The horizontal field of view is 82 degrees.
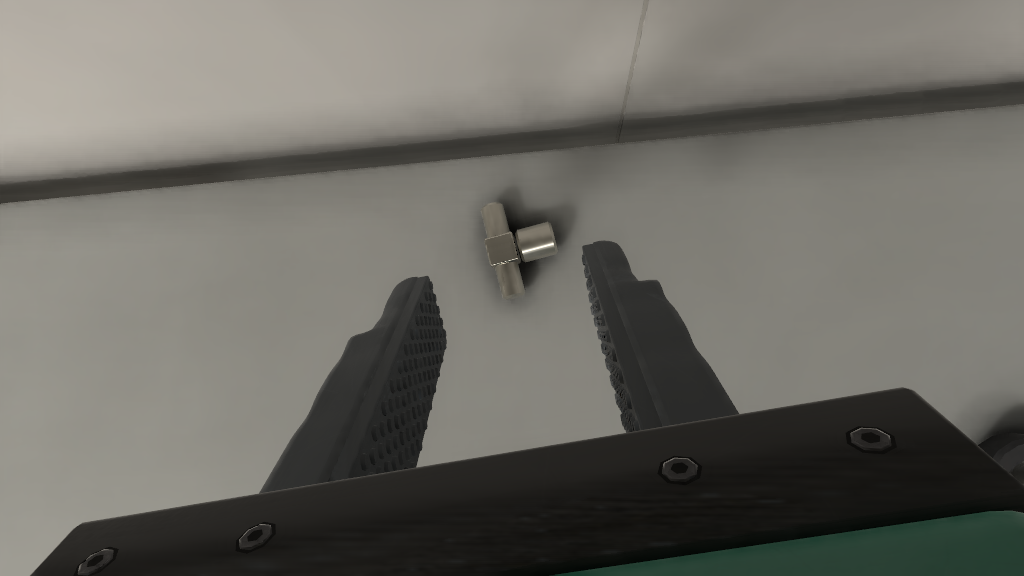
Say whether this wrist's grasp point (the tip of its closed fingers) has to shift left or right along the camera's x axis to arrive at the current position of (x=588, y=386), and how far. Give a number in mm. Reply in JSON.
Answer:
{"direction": "right", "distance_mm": 31}

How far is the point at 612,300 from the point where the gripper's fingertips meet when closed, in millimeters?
53

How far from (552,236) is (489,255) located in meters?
0.027

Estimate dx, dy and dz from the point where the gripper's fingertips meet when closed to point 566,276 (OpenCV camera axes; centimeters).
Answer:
(2.3, -0.7, 6.2)

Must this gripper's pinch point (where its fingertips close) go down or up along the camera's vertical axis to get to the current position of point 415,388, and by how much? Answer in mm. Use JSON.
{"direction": "down", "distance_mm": 23}

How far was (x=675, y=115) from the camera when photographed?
0.862 feet

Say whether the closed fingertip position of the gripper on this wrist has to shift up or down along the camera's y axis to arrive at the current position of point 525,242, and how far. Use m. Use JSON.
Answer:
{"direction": "up", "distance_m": 0.020}

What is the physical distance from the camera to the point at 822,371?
0.234 metres

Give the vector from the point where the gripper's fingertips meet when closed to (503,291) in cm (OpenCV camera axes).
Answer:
(-0.4, -0.1, 5.4)

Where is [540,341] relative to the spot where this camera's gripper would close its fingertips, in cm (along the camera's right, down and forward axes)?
(1.2, 2.0, 6.1)

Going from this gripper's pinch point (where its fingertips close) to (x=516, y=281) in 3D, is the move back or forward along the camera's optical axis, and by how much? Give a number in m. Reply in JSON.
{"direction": "forward", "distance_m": 0.053}

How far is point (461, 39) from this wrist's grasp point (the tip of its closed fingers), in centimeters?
8.3

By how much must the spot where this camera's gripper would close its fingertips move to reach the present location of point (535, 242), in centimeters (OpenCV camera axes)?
(0.9, -2.0, 5.1)

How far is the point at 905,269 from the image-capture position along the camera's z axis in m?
0.234

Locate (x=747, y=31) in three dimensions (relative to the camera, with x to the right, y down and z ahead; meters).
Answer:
(0.077, -0.084, 0.194)

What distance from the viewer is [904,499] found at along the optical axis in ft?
0.185

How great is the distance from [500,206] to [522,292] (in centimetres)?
3.7

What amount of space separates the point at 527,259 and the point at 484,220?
0.080ft

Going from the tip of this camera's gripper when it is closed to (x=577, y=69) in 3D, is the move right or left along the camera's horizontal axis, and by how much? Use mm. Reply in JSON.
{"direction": "right", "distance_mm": 24}

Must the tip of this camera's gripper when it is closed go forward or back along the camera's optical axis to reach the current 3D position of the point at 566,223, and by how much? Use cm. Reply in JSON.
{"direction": "forward", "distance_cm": 6.4}
